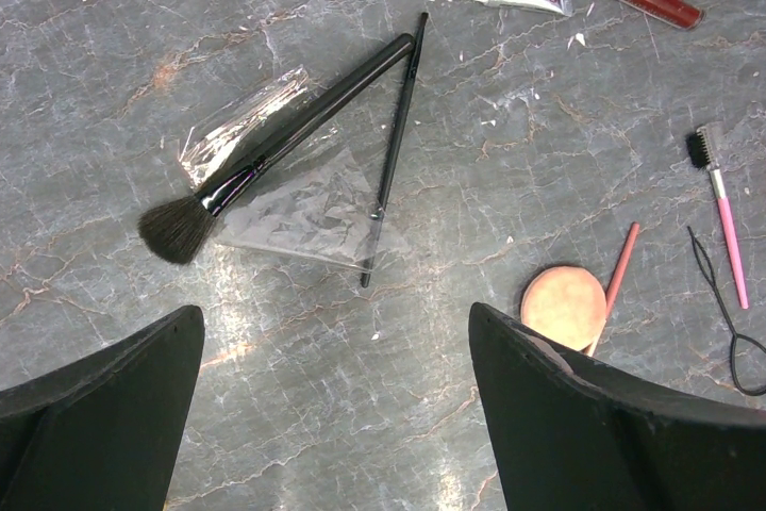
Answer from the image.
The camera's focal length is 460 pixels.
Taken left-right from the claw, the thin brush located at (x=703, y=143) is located 0.24 metres right.
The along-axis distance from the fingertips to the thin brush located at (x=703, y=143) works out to 0.16 metres.
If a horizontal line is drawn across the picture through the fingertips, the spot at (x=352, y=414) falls below it.
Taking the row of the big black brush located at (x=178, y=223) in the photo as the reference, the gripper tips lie below it.
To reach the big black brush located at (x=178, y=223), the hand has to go left.
